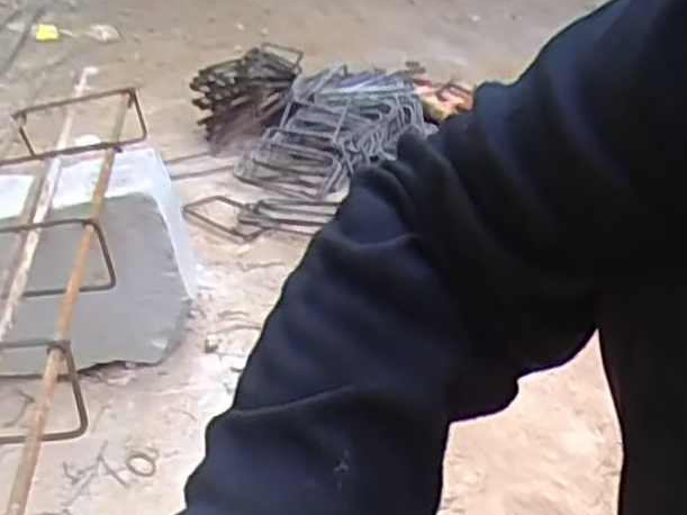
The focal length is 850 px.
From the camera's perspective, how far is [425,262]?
0.293m

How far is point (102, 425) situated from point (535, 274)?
1.986ft

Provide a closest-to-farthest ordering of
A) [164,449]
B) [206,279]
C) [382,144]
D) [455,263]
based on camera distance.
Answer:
1. [455,263]
2. [164,449]
3. [206,279]
4. [382,144]

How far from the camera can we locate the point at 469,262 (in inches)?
11.13

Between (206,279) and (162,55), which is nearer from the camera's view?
(206,279)

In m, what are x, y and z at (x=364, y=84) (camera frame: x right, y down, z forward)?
(0.032, -0.257, 1.271)

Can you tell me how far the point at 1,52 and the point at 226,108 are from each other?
111.6 centimetres

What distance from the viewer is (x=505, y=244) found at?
0.276 m

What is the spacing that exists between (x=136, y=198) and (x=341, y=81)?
58.9cm

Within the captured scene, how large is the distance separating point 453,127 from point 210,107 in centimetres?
105.3

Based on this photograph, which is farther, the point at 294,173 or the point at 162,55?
the point at 162,55

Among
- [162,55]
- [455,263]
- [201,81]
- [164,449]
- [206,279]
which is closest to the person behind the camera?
[455,263]

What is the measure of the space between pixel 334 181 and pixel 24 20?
5.387 ft

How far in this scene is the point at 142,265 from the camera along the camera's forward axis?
0.783 m

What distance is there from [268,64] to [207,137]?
15.7 centimetres

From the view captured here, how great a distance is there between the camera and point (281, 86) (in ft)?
4.152

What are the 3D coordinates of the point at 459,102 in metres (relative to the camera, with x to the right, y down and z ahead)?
(0.183, -0.244, 1.353)

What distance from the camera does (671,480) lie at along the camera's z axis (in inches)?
10.08

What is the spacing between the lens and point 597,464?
2.248ft

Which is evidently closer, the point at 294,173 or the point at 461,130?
the point at 461,130

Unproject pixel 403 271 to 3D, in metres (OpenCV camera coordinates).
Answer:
(0.021, 0.005, 0.294)

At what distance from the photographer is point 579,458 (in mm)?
681

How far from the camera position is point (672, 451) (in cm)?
25.1
